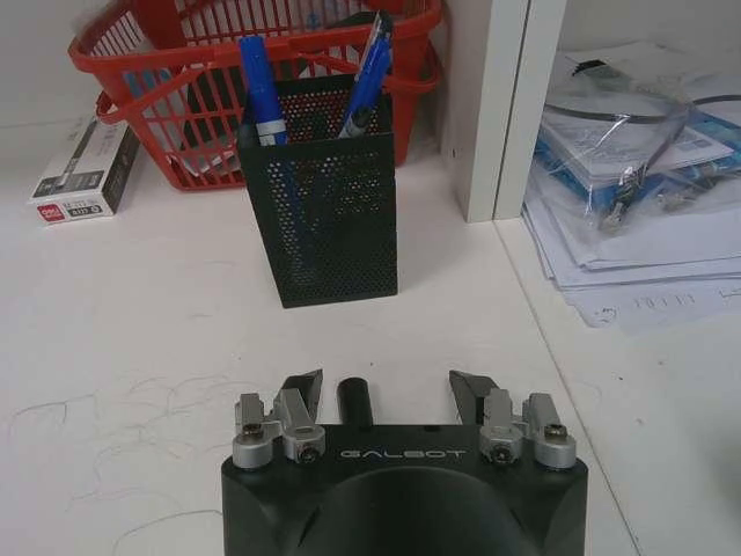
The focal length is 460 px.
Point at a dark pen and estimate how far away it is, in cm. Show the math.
Position in the image: (353, 401)
Edges: (338, 405), (369, 401)
Size in pixels = sqrt((369 - 338)**2 + (405 - 401)**2) = 31 px
Physical size ~ 1.5 cm
Depth = focal length * physical size / size in pixels = 460 * 1.5 / 31 = 22.3 cm
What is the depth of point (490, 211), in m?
0.314
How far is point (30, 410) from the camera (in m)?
0.243
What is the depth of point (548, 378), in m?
0.235
